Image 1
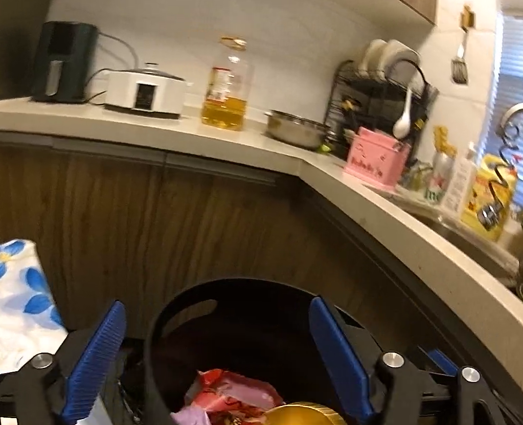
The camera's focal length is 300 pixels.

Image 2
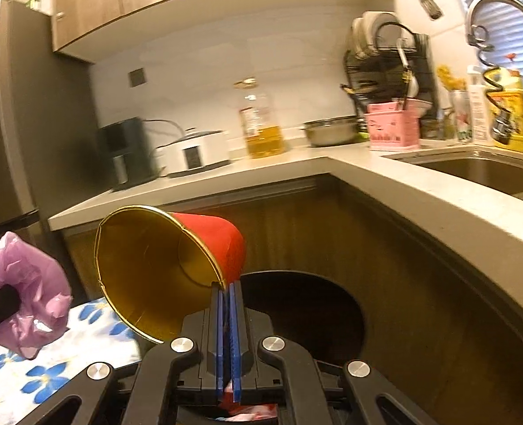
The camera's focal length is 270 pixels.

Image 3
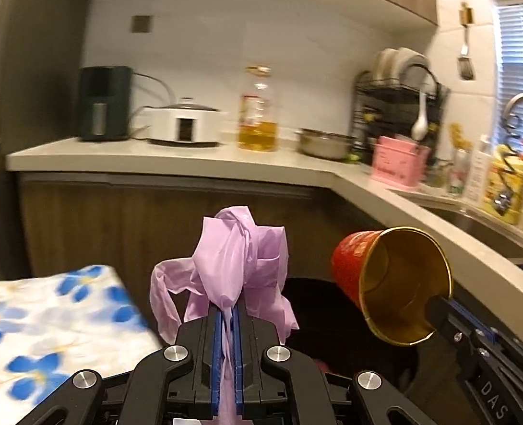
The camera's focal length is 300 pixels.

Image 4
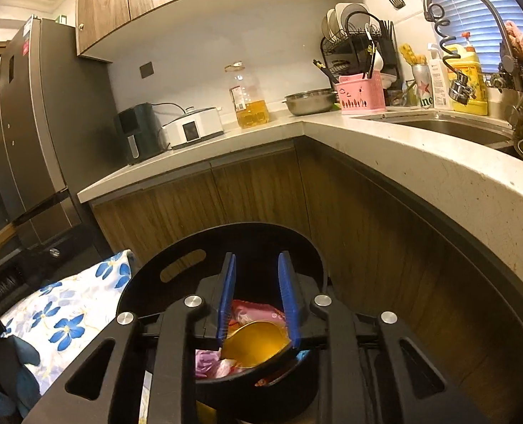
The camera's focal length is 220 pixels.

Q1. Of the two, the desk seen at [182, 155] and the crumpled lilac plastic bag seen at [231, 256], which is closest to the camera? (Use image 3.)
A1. crumpled lilac plastic bag

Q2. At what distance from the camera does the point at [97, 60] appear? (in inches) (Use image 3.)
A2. 41.8

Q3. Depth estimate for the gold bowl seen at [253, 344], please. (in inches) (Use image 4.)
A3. 8.6

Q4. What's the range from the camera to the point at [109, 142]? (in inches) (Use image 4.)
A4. 39.8

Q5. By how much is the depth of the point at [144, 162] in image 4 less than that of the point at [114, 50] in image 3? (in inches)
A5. 9.0

